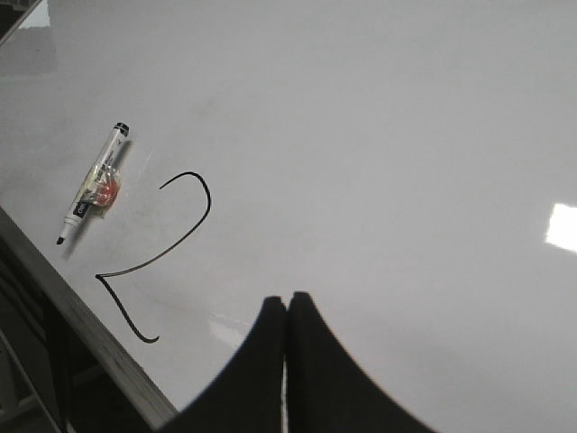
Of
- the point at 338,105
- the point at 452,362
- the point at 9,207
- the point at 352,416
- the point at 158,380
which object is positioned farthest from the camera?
the point at 9,207

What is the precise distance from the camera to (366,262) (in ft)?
0.979

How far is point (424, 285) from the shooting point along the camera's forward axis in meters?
0.274

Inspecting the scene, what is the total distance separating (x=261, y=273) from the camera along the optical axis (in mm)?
332

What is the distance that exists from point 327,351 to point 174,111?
0.433m

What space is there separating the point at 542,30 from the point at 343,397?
1.101 feet

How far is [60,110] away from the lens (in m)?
0.588

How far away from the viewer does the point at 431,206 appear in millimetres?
295

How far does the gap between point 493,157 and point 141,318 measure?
29.2 cm

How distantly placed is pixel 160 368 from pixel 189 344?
0.094 ft

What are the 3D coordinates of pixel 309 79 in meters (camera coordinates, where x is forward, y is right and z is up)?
(0.402, 0.016, 0.116)

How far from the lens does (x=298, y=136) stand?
0.378 meters

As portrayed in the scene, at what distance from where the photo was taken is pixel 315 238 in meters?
0.325

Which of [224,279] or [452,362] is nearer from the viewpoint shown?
[452,362]

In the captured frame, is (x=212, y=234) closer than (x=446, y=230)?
No

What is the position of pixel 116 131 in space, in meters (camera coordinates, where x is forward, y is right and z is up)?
(0.463, -0.183, 0.079)

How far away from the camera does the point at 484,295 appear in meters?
0.256

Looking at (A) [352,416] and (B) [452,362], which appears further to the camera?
(B) [452,362]

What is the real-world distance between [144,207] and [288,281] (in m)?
0.183

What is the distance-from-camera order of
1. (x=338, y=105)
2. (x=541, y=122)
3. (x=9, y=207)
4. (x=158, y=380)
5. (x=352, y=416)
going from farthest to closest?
1. (x=9, y=207)
2. (x=338, y=105)
3. (x=158, y=380)
4. (x=541, y=122)
5. (x=352, y=416)

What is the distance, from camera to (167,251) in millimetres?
385

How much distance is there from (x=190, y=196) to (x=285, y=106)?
119 mm

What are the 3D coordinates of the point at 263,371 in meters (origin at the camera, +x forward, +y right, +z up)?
(0.077, -0.005, -0.029)
